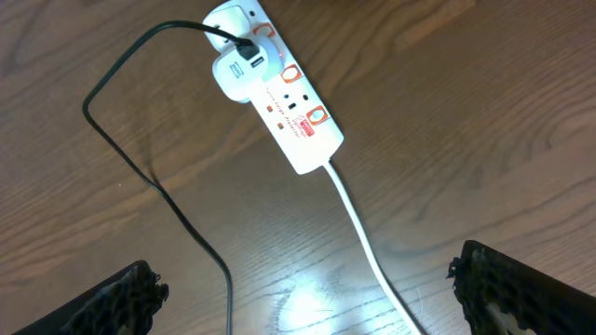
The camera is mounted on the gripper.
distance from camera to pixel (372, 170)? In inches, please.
13.9

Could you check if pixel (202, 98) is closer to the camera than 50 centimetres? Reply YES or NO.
YES

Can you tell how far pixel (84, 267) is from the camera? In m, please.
0.391

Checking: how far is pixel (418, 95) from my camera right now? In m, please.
0.343

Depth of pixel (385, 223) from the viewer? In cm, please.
35.5

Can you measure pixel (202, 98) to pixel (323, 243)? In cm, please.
22.7

